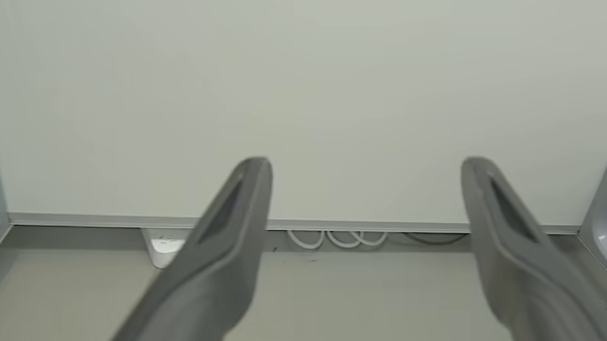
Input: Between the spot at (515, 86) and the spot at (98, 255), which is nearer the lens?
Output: The spot at (515, 86)
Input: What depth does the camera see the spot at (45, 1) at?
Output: About 24.2 inches
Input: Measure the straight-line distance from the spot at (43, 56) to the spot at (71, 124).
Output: About 3.7 inches
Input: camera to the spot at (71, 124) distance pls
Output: About 27.6 inches
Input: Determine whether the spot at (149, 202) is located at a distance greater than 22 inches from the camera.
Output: Yes
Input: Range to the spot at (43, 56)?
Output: About 25.6 inches
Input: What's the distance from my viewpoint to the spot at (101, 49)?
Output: About 25.5 inches
